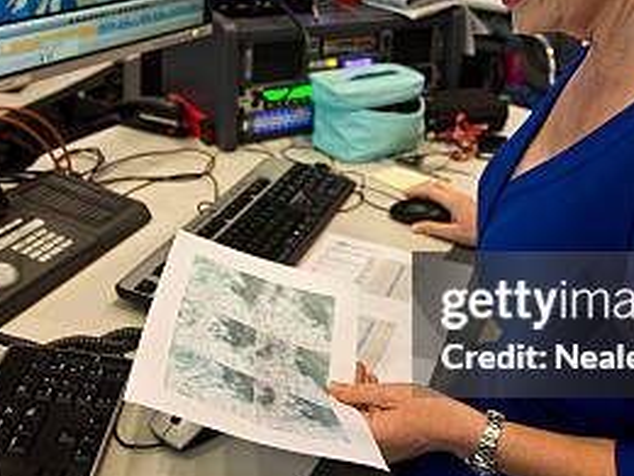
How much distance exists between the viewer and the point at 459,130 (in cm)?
166

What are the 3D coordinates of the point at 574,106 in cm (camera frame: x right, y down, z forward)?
(32, -17, 104)

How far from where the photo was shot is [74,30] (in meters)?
1.20

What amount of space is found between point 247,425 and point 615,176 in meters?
0.44

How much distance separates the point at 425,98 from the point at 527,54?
4.18 feet

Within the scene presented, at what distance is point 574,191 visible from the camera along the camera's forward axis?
904 mm

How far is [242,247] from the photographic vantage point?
1125 millimetres

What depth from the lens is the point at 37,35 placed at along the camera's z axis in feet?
3.71

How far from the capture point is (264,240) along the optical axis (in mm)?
1156

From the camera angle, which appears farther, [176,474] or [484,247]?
[484,247]

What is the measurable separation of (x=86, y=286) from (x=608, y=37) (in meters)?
0.71

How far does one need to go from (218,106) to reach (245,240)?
0.45 metres

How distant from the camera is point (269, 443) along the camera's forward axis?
756mm

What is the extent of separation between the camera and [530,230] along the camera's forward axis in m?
0.95

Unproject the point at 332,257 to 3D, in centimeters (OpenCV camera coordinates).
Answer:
(2, 3, 119)

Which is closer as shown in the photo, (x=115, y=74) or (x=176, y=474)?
(x=176, y=474)

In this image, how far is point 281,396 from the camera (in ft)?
2.72

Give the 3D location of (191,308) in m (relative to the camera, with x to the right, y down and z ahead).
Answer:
(-0.14, 0.07, 0.90)

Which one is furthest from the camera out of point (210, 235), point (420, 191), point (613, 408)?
point (420, 191)

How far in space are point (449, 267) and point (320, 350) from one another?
1.24 feet

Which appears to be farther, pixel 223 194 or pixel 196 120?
pixel 196 120

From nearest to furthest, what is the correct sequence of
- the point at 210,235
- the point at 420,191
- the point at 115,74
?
the point at 210,235, the point at 420,191, the point at 115,74

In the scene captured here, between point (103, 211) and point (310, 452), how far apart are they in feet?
1.89
